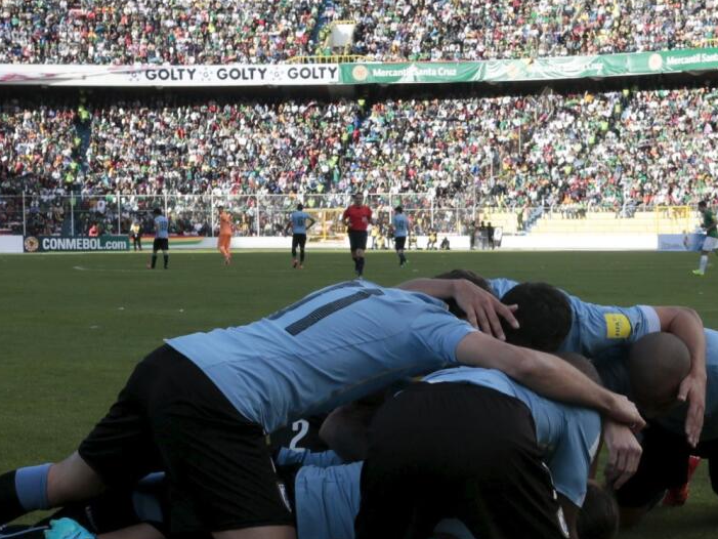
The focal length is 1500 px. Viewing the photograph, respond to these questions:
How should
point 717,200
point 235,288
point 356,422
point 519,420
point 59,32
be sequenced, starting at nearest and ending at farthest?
1. point 519,420
2. point 356,422
3. point 235,288
4. point 717,200
5. point 59,32

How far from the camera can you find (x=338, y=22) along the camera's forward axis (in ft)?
234

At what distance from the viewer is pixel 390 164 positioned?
65959mm

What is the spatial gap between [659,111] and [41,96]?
27.8m

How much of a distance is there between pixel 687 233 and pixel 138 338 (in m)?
41.3

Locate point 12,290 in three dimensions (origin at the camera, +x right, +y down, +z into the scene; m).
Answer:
(-6.54, 0.40, 28.43)

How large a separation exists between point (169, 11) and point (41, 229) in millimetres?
16358

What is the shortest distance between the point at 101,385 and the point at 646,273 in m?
23.6

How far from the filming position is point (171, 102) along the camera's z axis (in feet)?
229

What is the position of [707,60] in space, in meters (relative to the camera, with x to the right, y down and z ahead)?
(14.31, -8.57, 61.31)

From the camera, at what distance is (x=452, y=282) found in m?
6.11

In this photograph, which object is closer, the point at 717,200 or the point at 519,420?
the point at 519,420

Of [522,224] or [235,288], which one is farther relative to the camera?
[522,224]

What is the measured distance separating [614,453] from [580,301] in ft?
2.78

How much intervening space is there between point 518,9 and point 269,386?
2616 inches

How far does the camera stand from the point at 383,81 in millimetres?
66878

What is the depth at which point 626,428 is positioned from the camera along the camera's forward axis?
550 cm

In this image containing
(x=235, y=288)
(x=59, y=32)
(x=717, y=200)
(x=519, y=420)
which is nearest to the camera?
(x=519, y=420)

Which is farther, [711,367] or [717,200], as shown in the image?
[717,200]

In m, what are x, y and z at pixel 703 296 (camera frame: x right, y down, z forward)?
(5.70, 0.45, 24.72)

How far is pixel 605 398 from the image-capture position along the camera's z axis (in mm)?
5407

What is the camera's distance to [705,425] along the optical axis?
21.5 feet

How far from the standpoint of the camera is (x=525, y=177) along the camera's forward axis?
64.0 m
